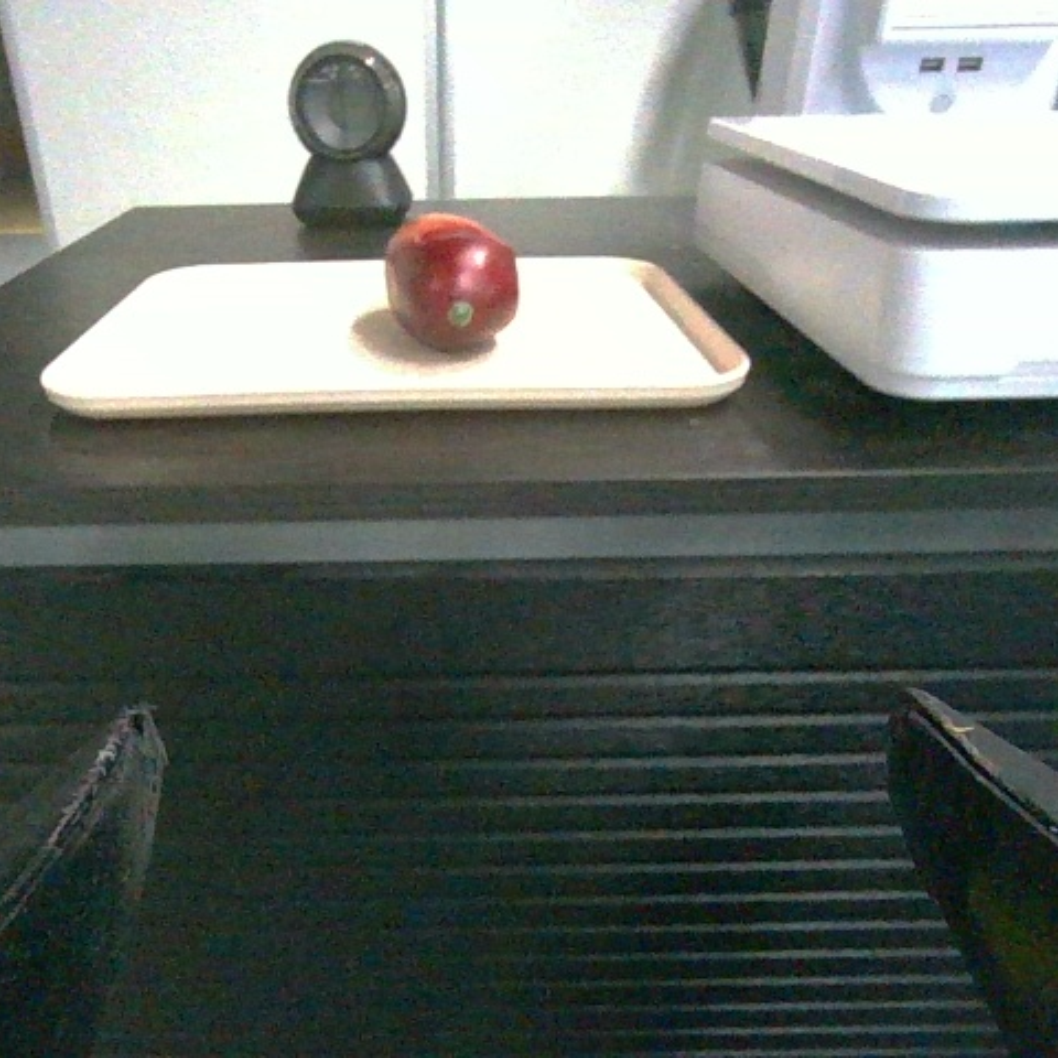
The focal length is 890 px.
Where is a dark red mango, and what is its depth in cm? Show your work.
Location: (450, 283)
Opposite edges: (386, 282), (519, 282)
Size in the image = 519 - 386 = 133 px
True size: about 6.3 cm
Distance from the camera = focal length * true size / size in the image = 890 * 6.3 / 133 = 42.2 cm
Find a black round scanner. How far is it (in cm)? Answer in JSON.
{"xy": [353, 131], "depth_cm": 71.3}
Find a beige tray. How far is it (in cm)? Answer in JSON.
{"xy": [243, 342], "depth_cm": 45.7}
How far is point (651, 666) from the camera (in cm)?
34.4
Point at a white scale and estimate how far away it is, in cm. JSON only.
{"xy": [946, 265], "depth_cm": 30.5}
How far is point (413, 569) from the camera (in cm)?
33.2
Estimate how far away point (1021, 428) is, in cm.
34.0
